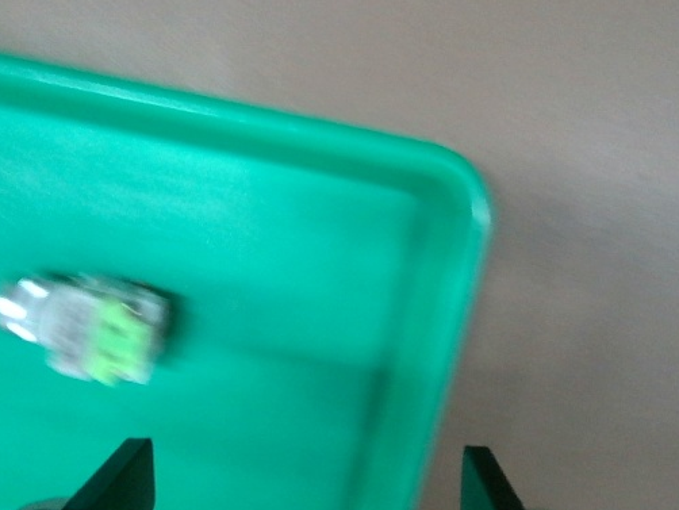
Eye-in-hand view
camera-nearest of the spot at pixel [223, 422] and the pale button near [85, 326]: The pale button near [85, 326]
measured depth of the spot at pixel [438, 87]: 218 millimetres
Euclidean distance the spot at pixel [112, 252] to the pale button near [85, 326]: 39 millimetres
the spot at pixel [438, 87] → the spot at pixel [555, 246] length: 87 millimetres
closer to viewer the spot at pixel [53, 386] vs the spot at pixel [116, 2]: The spot at pixel [116, 2]
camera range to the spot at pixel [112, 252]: 232 millimetres
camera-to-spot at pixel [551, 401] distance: 249 millimetres
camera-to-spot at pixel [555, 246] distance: 233 millimetres
